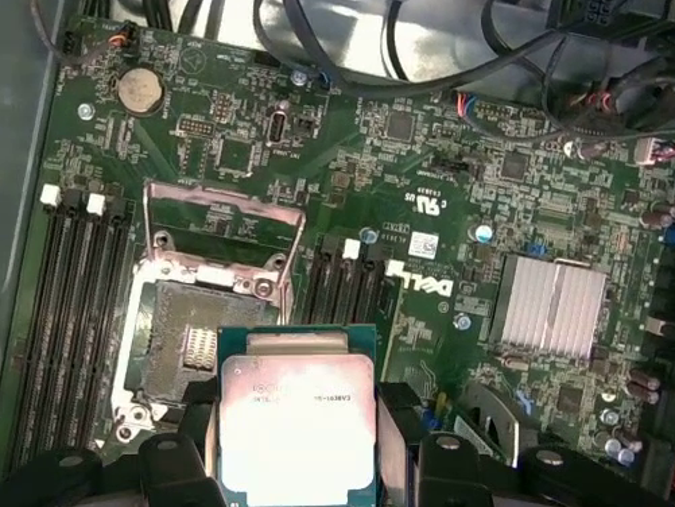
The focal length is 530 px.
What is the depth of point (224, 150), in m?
0.255
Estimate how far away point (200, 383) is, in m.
0.148
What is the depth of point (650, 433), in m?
0.259
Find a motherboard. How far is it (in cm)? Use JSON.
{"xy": [499, 259], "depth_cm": 26.0}
